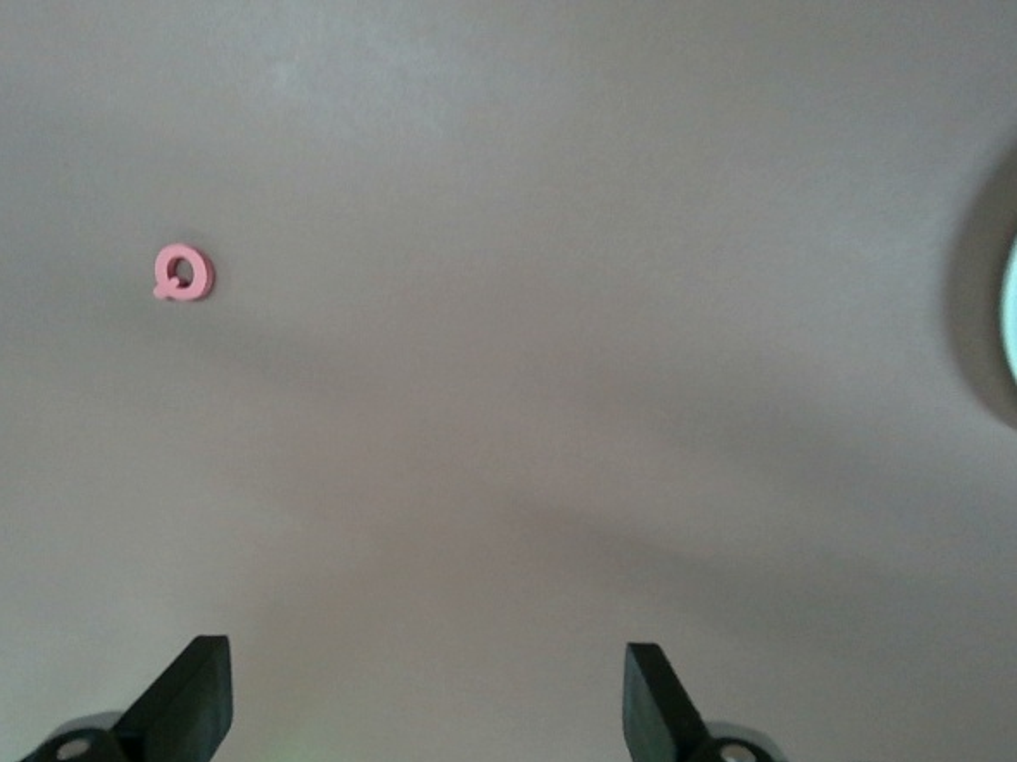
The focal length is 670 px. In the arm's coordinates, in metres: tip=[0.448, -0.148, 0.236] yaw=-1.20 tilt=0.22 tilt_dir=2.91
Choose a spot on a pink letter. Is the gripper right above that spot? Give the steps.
Pink letter: pixel (183, 273)
Going straight down, the gripper lands at: (502, 417)
Error right in the picture ≈ -0.189 m
Error up in the picture ≈ 0.087 m
Picture right, in the arm's axes = (cos(yaw), sin(yaw)) = (cos(-1.20), sin(-1.20)) = (0.362, -0.932)
Picture up, in the arm's axes = (-sin(yaw), cos(yaw)) = (0.932, 0.362)
Move = error right × picture right + error up × picture up = -0.189 × (0.362, -0.932) + 0.087 × (0.932, 0.362) = (0.013, 0.208) m
Goal = tip + move = (0.448, -0.148) + (0.013, 0.208) = (0.461, 0.060) m
Distance to move = √(0.013² + 0.208²) = 0.208 m
Lined up (within 0.02 m)? 0.208 ≥ 0.02, so no
